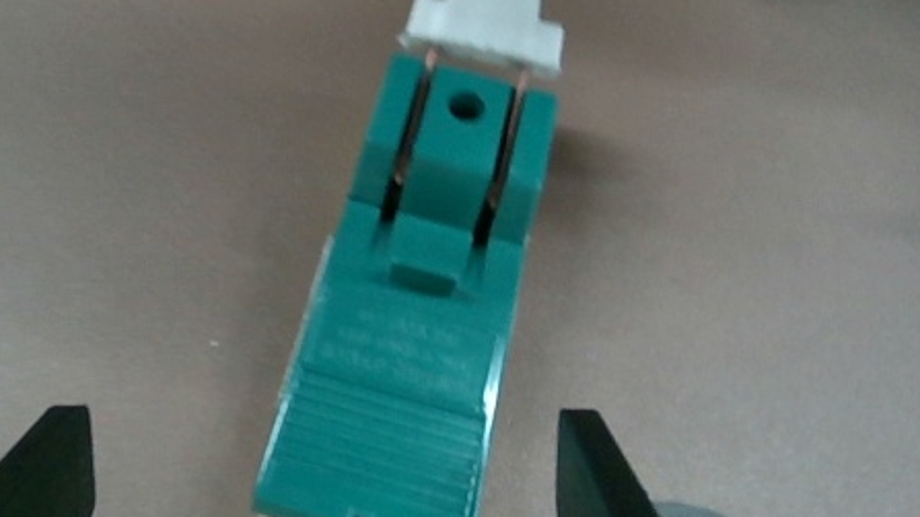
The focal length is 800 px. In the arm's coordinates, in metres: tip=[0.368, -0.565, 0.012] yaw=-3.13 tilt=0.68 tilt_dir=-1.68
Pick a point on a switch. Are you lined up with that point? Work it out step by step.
Switch: at (420, 340)
Spot straight below the gripper: (324, 454)
Gap right in the picture ≈ 0.020 m
Gap up in the picture ≈ 0.022 m
Picture right, in the arm's axes = (cos(yaw), sin(yaw)) = (cos(-3.13), sin(-3.13)) = (-1.000, -0.012)
Picture up, in the arm's axes = (-sin(yaw), cos(yaw)) = (0.012, -1.000)
Move = gap right * picture right + gap up * picture up = 0.020 * (-1.000, -0.012) + 0.022 * (0.012, -1.000) = (-0.020, -0.022) m
New position = tip + move = (0.368, -0.565) + (-0.020, -0.022) = (0.348, -0.587) m
Length of the move = sqrt((-0.020)^2 + (-0.022)^2) = 0.030 m
Lined up (within 0.02 m)? 0.030 >= 0.02, so no
